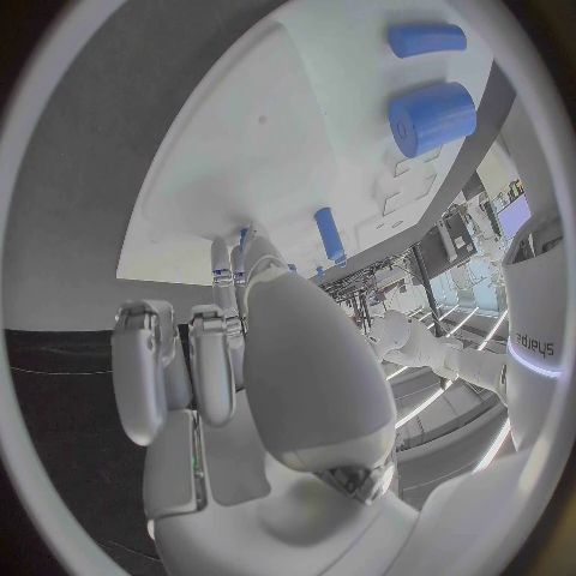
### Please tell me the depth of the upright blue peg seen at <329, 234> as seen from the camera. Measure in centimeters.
roughly 14.3 cm

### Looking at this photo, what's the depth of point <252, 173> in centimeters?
roughly 9.9 cm

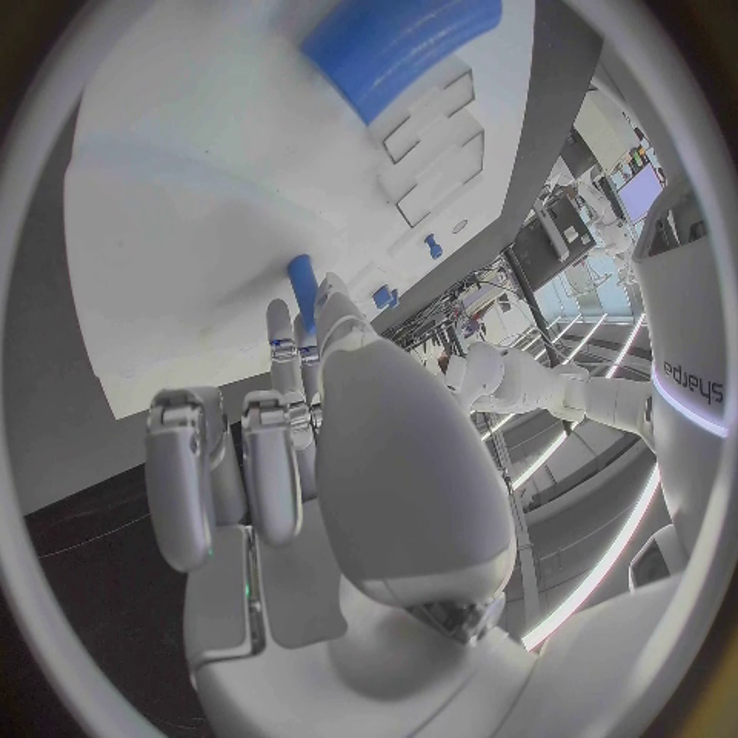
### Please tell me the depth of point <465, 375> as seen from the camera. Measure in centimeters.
roughly 34.0 cm

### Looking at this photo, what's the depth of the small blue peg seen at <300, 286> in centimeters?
roughly 12.1 cm

